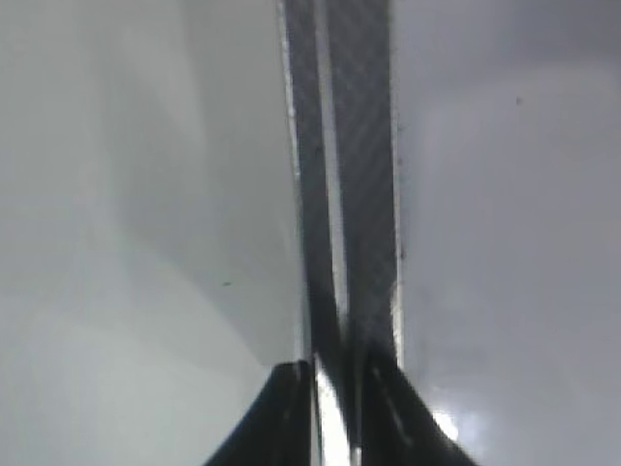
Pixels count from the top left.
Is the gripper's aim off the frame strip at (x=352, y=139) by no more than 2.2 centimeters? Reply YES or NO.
NO.
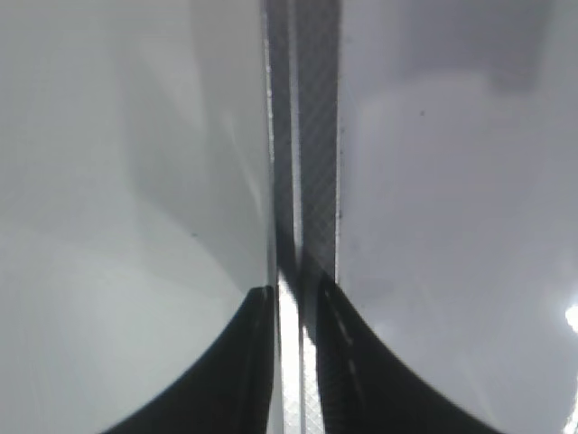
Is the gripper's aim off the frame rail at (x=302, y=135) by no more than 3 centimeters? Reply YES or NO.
NO.
